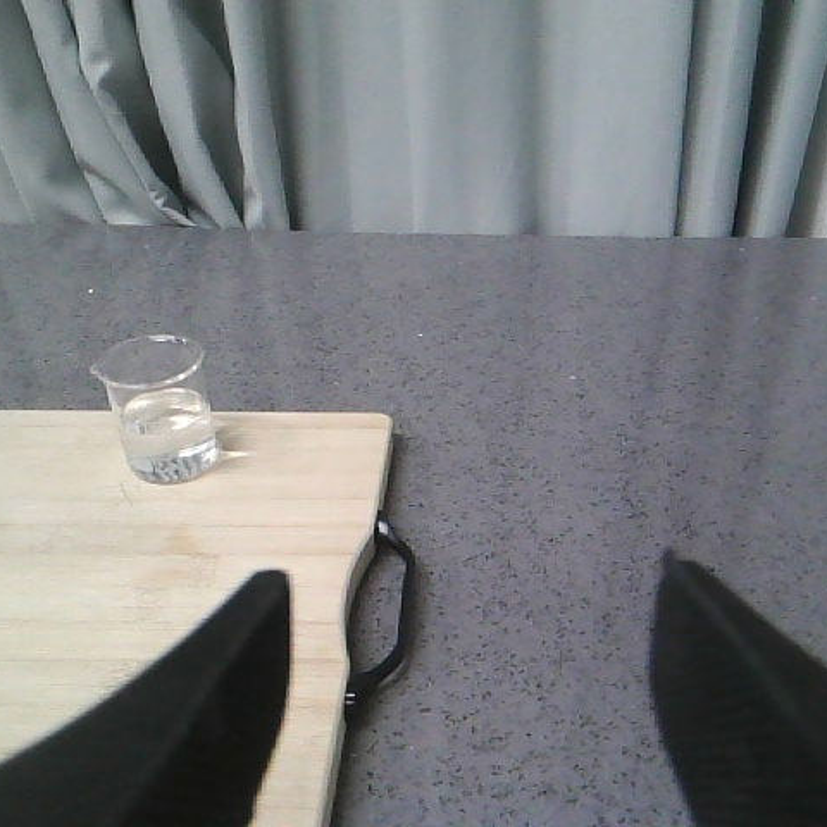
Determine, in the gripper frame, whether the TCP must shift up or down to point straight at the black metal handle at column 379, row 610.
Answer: Down
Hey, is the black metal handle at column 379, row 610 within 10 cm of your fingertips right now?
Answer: No
